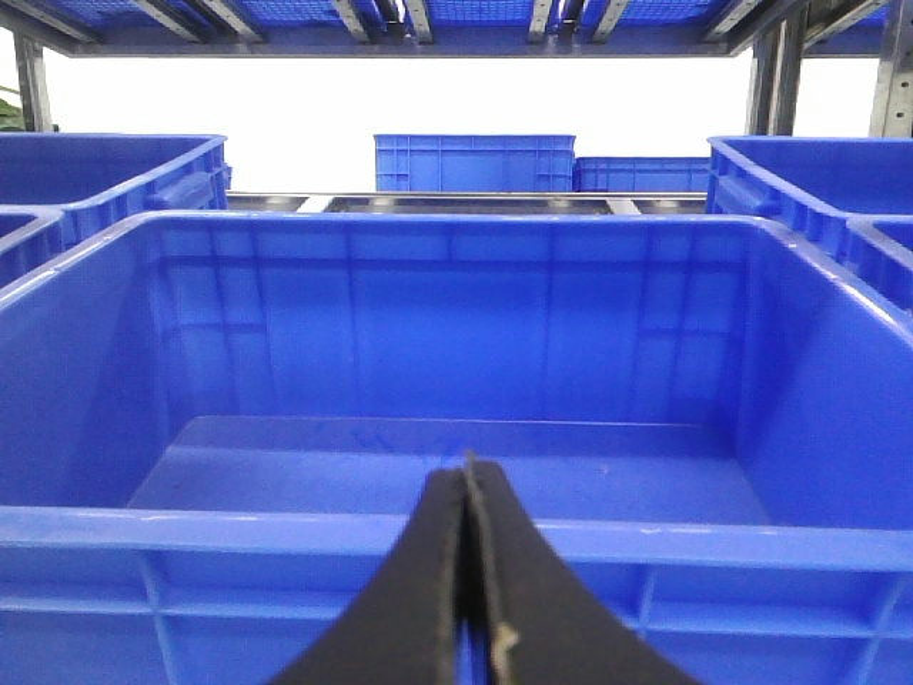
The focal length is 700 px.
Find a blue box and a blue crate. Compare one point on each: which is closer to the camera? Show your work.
Blue box: pixel (236, 391), depth ~ 52.9 cm
Blue crate: pixel (414, 163), depth ~ 151.6 cm
Depths: 52.9 < 151.6
Answer: blue box
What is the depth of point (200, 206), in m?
0.70
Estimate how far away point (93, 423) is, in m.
0.41
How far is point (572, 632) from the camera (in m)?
0.07
